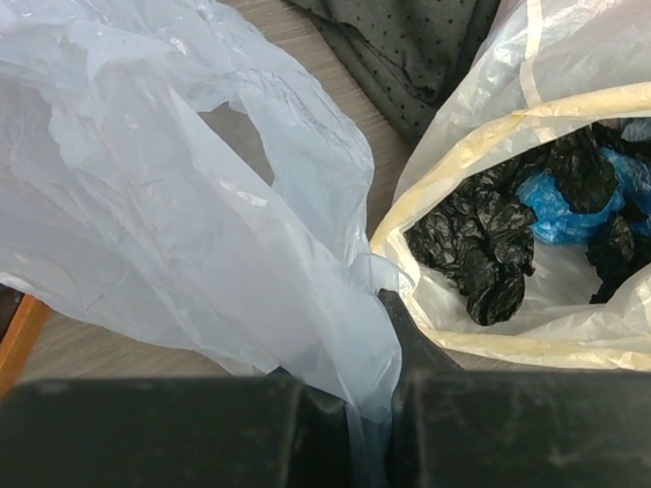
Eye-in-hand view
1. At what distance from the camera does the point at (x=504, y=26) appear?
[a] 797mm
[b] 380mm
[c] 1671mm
[b]
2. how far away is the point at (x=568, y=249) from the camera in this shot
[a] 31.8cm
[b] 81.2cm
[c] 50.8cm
[c]
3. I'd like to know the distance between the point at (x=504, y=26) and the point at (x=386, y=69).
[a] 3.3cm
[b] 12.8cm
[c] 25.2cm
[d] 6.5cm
[b]
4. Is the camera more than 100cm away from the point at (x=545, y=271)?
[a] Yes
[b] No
[b]
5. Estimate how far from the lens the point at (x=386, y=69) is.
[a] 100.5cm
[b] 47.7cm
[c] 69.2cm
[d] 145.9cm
[b]
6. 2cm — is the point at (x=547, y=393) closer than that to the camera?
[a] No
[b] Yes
[a]
